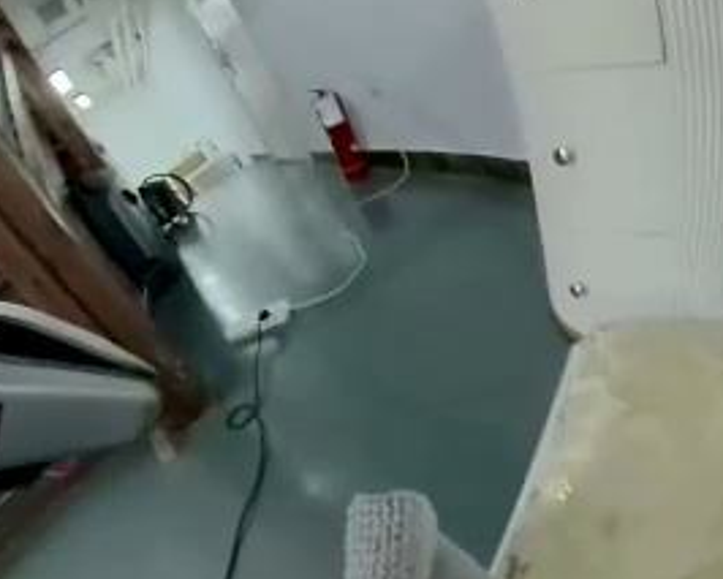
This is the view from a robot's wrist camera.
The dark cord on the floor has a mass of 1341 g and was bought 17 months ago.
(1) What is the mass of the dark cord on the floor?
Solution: The dark cord has a mass of 1341 g.
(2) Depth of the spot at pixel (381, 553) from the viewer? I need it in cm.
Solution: 7.5 cm.
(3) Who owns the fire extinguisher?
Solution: Can't tell from the photo.
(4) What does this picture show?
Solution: It shows a tilted view of a room with a shiny grey-green floor, a red fire extinguisher by the wall, cords across the floor, and a white panel beside a beige surface.
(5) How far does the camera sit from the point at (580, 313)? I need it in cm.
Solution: 68.7 cm.
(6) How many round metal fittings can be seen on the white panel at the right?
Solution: There are two round metal fittings on the white panel.
